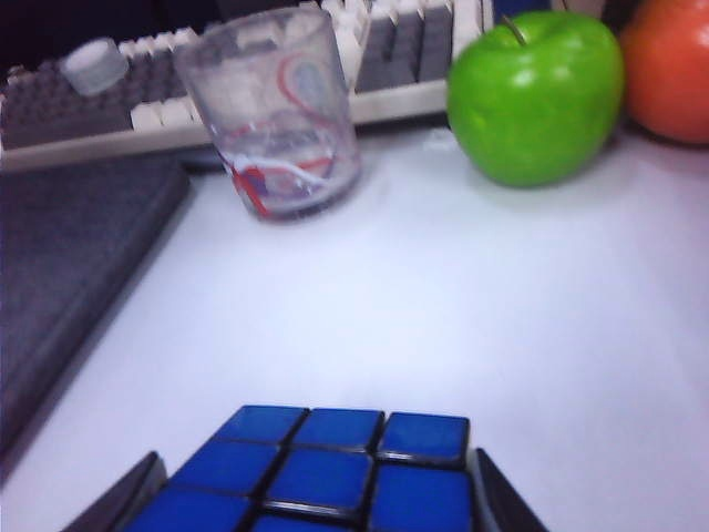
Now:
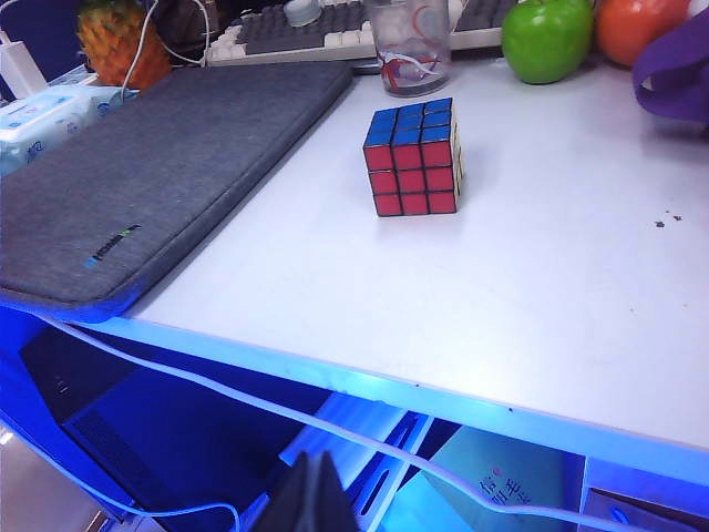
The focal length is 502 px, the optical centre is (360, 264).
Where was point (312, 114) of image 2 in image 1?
[102, 291]
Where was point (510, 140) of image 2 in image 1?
[527, 355]
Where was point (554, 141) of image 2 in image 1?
[633, 361]
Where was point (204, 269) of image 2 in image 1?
out of view
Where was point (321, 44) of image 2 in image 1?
[128, 126]
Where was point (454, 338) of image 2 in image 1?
out of view
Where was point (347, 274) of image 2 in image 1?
out of view
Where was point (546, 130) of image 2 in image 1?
[597, 320]
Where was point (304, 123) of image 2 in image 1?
[79, 321]
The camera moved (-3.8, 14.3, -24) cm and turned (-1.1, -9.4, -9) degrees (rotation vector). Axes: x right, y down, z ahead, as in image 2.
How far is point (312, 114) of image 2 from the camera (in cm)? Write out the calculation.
Match in image 1: (102, 291)
Lens distortion: small
Corrected for the turn = (102, 291) rotated by (1.1, 9.4, 9) degrees = (198, 248)
Disparity in y = 248 − 114 = 134 px
Pixels from centre = 248 − 264 = -16 px
Depth = (focal length × move down − pixels from centre × move ahead) ÷ disparity = (502 × 14.3 − (-16) × (-24)) ÷ 134 = (7178.6 − 384) ÷ 134 = 6794.6 ÷ 134 = 50.7 cm
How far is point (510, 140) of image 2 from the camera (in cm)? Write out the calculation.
Match in image 1: (527, 355)
Lens distortion: small
Corrected for the turn = (527, 355) rotated by (1.1, 9.4, 9) degrees = (606, 384)
Disparity in y = 384 − 140 = 244 px
Pixels from centre = 384 − 264 = 120 px
Depth = (focal length × move down − pixels from centre × move ahead) ÷ disparity = (502 × 14.3 − 120 × (-24)) ÷ 244 = (7178.6 − (-2880)) ÷ 244 = 10058.6 ÷ 244 = 41.2 cm
